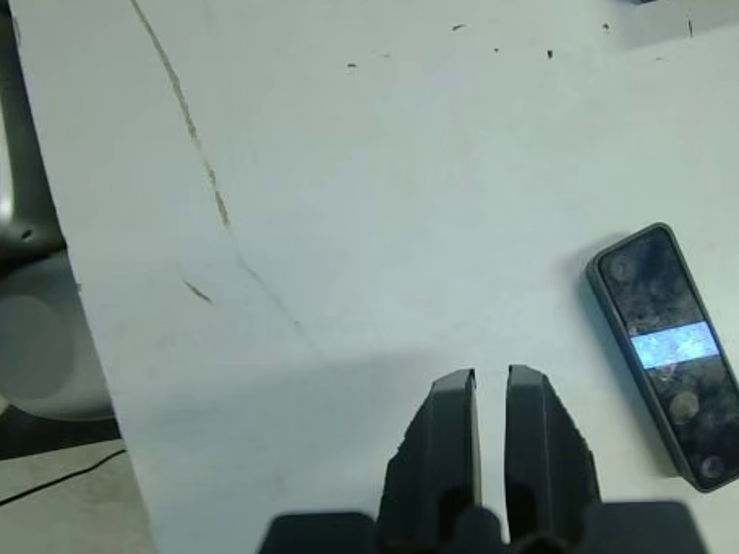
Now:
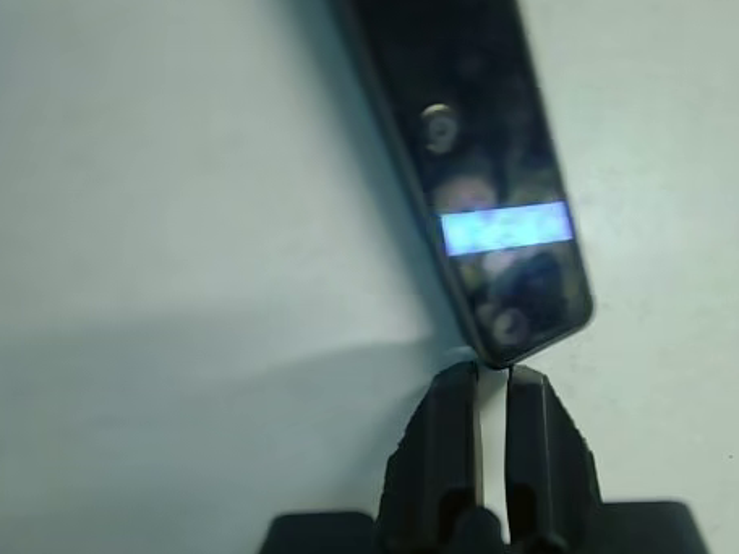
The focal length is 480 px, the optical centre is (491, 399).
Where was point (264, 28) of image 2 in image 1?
[566, 335]
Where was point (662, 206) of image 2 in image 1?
out of view
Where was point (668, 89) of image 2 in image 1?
out of view
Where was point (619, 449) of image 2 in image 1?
out of view
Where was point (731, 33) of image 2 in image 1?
out of view
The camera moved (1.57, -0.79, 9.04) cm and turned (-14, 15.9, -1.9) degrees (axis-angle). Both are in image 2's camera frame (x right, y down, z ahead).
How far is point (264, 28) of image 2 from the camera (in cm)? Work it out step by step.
Same point in image 1: (566, 335)
Lens distortion: small
Without the rotation = (566, 335) rotated by (14, -15.9, 1.9) degrees = (436, 209)
Shift in y = 209 - 28 = 181 px
Pixels from centre = 209 - 399 = -190 px
Depth = (focal length * move down - pixels from centre * move ahead) / shift = (480 * (-0.79) - (-190) * 9.04) / 181 = (-379.2 - (-1717.6)) / 181 = 1338.4 / 181 = 7.4 cm
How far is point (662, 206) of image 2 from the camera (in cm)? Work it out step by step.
Same point in image 1: out of view, so can't triangulate
Estimated depth ≈ 10.2 cm
